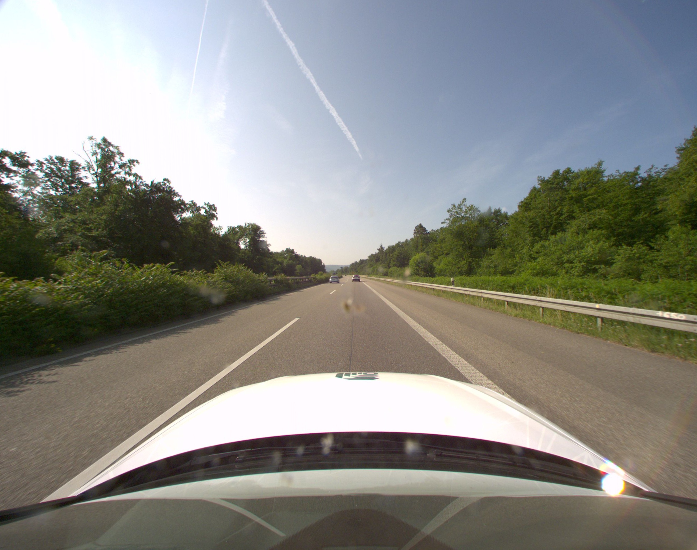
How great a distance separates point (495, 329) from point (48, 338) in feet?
34.2

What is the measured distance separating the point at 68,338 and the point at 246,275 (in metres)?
12.5

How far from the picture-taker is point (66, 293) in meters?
6.31

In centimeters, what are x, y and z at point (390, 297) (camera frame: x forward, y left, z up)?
(1735, -244, -161)

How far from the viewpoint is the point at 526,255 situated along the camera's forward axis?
31.7m

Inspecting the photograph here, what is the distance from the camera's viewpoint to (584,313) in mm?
6874

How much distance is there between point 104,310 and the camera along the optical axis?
6899mm

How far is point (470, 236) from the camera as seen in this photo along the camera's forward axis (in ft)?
133

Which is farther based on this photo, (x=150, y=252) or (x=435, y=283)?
(x=150, y=252)

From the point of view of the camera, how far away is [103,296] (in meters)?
7.13

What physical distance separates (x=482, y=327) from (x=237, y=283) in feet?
44.8

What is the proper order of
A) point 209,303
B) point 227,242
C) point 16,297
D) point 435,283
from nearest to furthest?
point 16,297 < point 209,303 < point 435,283 < point 227,242

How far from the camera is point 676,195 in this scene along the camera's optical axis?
2166 centimetres

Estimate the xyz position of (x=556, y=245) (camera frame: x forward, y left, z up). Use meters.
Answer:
(29.99, -23.39, 3.13)

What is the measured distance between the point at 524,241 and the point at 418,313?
2850cm

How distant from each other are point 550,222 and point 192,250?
63.6m

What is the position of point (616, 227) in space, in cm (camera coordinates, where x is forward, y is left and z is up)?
(2918, -2948, 504)

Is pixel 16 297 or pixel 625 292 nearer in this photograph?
pixel 16 297

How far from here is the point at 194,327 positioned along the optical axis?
800 cm

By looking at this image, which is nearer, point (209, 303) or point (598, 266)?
point (209, 303)

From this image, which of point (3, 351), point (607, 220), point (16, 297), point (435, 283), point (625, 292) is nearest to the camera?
point (3, 351)

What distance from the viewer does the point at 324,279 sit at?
57430 mm

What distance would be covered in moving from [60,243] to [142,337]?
54182mm
